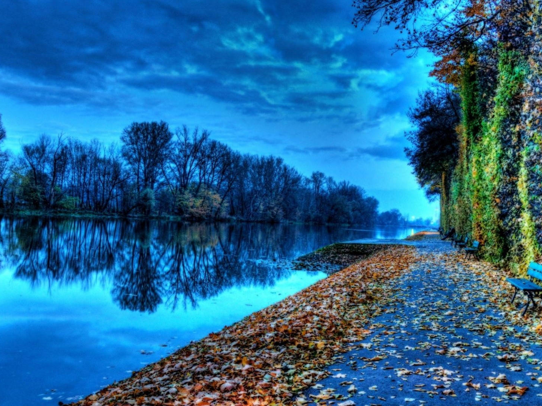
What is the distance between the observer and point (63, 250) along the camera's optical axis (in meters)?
23.7

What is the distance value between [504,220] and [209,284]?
11941 millimetres

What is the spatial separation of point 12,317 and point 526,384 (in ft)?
40.5

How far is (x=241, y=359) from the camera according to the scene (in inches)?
234

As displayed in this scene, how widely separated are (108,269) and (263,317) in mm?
12351

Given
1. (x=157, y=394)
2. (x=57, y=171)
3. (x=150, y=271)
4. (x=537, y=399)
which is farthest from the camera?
(x=57, y=171)

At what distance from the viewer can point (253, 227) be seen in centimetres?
6136

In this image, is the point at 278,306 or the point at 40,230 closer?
the point at 278,306

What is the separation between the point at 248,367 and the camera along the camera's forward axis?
551cm

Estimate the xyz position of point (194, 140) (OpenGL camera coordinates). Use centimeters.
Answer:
(-1327, 1110, -6585)

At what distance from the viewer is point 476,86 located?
16.6m

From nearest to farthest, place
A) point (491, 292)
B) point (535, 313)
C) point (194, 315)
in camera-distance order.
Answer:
point (535, 313)
point (491, 292)
point (194, 315)

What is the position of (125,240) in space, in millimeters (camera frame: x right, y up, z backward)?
(-11675, -3023, -30936)

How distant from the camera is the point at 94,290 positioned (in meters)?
14.7

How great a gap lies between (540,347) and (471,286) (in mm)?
4964

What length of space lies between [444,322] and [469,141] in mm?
13955

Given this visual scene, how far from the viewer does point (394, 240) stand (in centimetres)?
3473

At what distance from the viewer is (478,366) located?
4804mm

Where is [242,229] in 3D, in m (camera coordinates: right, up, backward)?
(-4.14, -3.97, -55.82)

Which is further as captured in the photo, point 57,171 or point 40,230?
point 57,171

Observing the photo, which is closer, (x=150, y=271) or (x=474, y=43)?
(x=474, y=43)

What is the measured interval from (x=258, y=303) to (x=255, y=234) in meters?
33.9

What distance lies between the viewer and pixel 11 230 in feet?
108
